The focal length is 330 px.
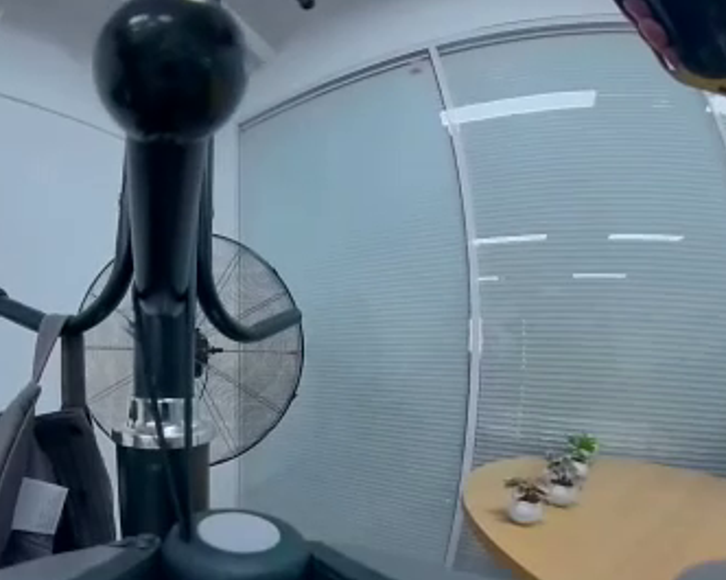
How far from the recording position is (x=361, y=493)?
1.25 m

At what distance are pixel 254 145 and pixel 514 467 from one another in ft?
6.01

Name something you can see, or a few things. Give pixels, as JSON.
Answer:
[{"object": "coat stand", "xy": [165, 338]}, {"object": "grey bag", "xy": [27, 471]}]

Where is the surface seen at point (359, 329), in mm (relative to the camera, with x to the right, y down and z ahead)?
(-11, 160, 1402)

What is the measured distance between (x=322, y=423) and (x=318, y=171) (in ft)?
3.79

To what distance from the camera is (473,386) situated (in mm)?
1226

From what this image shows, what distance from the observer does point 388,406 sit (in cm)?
130.7

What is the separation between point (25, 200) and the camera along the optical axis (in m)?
0.88

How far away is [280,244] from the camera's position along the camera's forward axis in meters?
1.59

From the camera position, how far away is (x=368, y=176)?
1.51 meters

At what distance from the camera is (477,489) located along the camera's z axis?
0.68m

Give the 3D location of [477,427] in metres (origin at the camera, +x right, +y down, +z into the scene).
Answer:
(0.446, 0.474, 1.193)

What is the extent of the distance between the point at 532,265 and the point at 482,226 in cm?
22.5

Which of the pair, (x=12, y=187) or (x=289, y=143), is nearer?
(x=12, y=187)

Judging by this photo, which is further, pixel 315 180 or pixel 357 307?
pixel 315 180

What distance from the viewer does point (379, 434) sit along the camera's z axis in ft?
4.23

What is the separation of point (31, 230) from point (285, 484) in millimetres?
1609

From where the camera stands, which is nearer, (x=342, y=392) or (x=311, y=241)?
(x=342, y=392)
